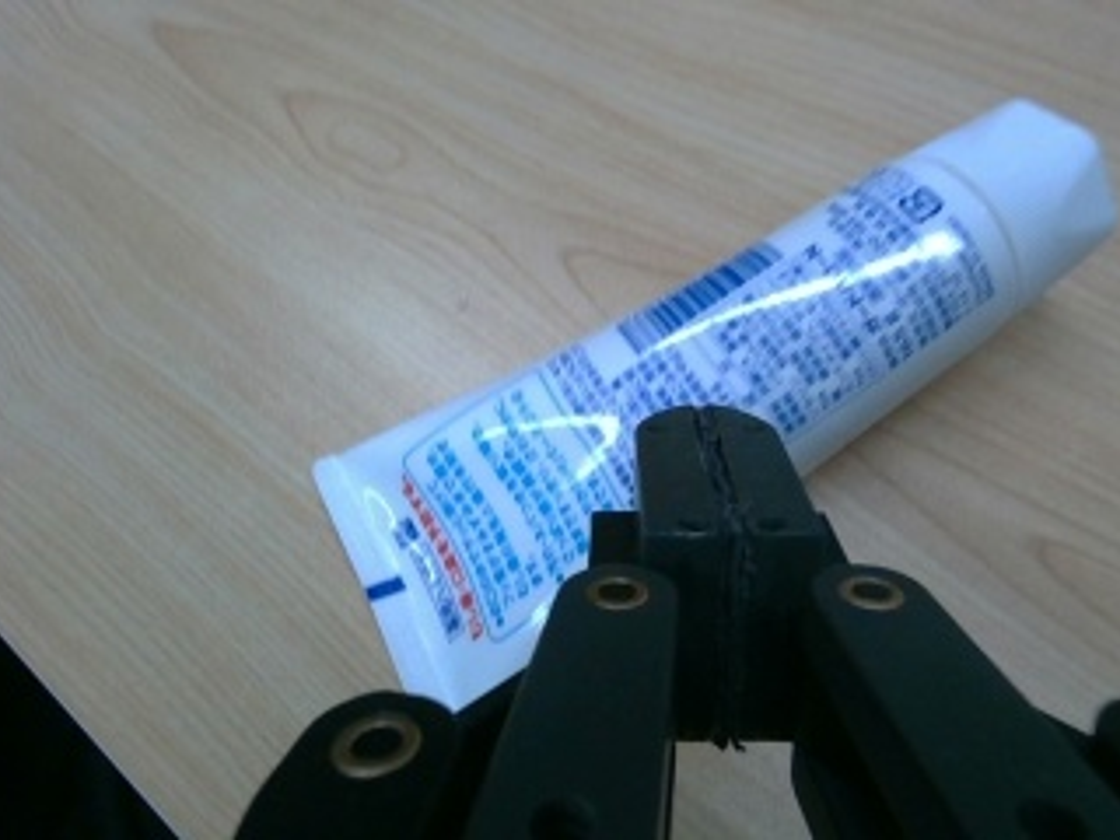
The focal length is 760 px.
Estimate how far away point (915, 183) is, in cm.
13.7
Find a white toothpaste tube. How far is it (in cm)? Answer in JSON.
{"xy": [820, 323], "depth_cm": 13.3}
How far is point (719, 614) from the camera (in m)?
0.08
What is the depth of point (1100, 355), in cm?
16.1
